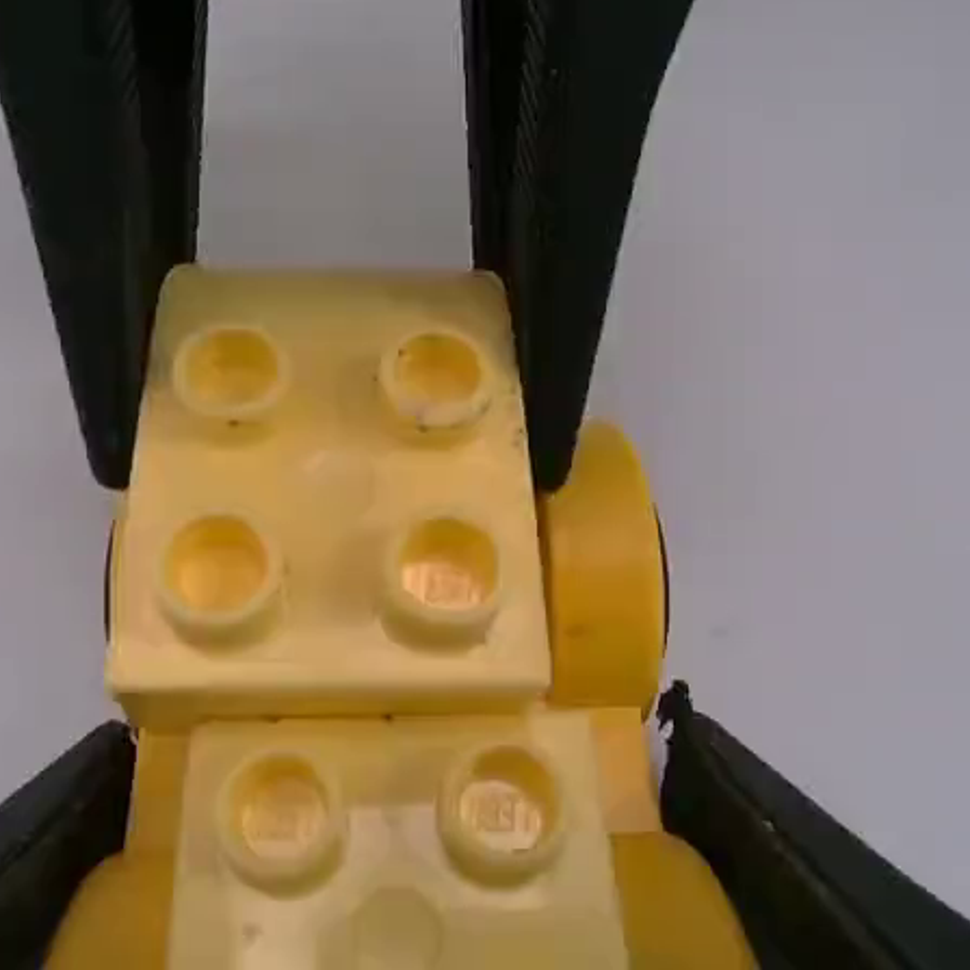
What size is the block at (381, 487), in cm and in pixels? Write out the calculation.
Actual span ~ 3.2 cm
Opposite edges: (126, 500), (528, 480)
Apparent span = sqrt((528 - 126)**2 + (500 - 480)**2) = 402 px
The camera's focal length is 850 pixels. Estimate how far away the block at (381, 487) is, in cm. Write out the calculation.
Depth = focal length * actual span / apparent span = 850 * 3.2 / 402 = 6.8 cm
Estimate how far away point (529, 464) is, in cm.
7.5
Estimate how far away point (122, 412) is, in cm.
7.0
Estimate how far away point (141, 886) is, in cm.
6.4
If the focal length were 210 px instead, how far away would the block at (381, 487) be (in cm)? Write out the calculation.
Depth = focal length * actual span / apparent span = 210 * 3.2 / 402 = 1.7 cm
